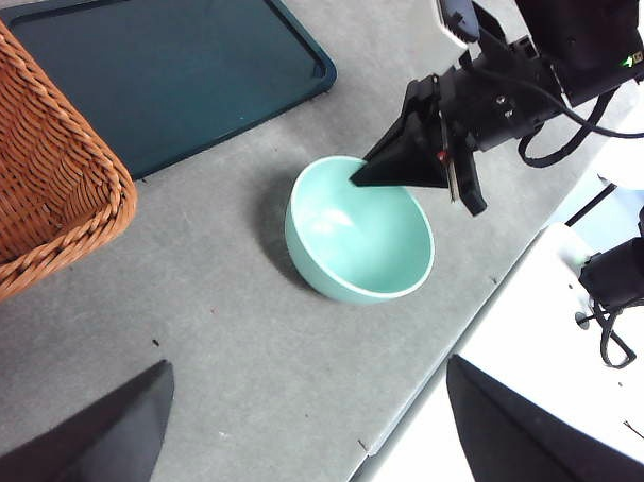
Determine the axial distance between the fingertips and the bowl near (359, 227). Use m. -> 0.296 metres
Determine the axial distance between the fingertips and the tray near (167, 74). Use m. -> 0.325 metres
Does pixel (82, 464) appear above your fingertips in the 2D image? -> no
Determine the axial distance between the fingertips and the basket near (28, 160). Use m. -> 0.200 metres
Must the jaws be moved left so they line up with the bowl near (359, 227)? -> no
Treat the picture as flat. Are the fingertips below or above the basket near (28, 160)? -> below
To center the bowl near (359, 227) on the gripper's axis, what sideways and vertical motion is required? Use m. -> 0.040 metres to the right, 0.053 metres down
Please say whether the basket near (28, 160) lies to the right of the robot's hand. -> no
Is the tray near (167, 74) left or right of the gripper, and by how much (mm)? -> 121 millimetres to the left
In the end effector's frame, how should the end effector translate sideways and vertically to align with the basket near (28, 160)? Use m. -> 0.179 metres to the left, 0.020 metres up
